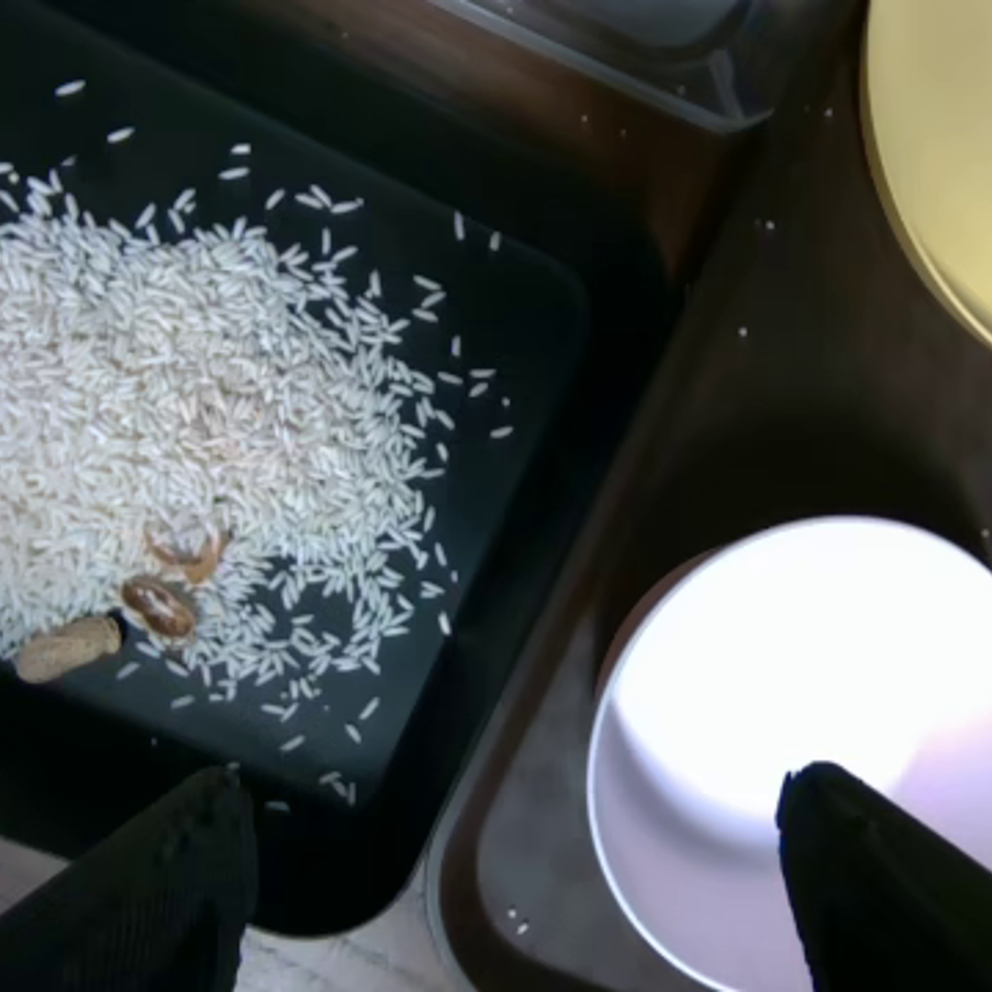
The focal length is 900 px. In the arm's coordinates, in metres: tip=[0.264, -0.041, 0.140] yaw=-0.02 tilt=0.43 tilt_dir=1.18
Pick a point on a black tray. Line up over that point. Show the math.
Black tray: at (17, 759)
Spot straight below the gripper: (418, 590)
Offset right in the image ≈ -0.100 m
Offset up in the image ≈ -0.039 m
Image right, in the arm's axes = (cos(yaw), sin(yaw)) = (cos(-0.02), sin(-0.02)) = (1.000, -0.020)
Image up, in the arm's axes = (-sin(yaw), cos(yaw)) = (0.020, 1.000)
Move = offset right · image right + offset up · image up = -0.100 · (1.000, -0.020) + (-0.039) · (0.020, 1.000) = (-0.101, -0.037) m
New position = tip + move = (0.264, -0.041) + (-0.101, -0.037) = (0.163, -0.078) m
Distance to move = √((-0.101)² + (-0.037)²) = 0.108 m
Lined up before moving (within 0.02 m)? 0.108 ≥ 0.02, so no
